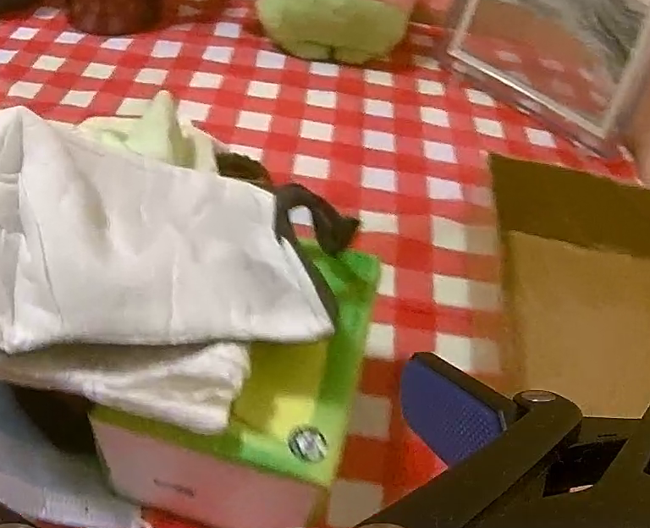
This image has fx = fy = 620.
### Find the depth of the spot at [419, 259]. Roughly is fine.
44 cm

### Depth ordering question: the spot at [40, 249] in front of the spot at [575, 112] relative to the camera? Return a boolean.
True

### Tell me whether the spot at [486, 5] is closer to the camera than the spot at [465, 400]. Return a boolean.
False

